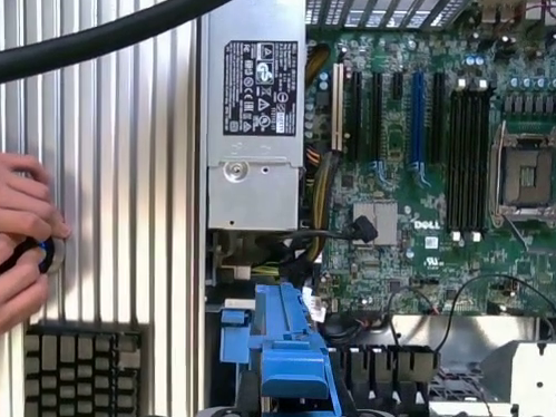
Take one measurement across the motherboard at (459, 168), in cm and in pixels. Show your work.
Real size ~ 26.5 cm
Edges: (459, 26), (459, 287)
Apparent size = 287 - 26 = 261 px
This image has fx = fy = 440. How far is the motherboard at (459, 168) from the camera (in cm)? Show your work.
Depth = focal length * real size / apparent size = 440 * 26.5 / 261 = 44.7 cm
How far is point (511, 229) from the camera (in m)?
0.45
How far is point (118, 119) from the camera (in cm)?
47.3
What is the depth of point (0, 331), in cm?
38.4
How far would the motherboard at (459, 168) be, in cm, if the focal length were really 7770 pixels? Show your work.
Depth = focal length * real size / apparent size = 7770 * 26.5 / 261 = 788.9 cm
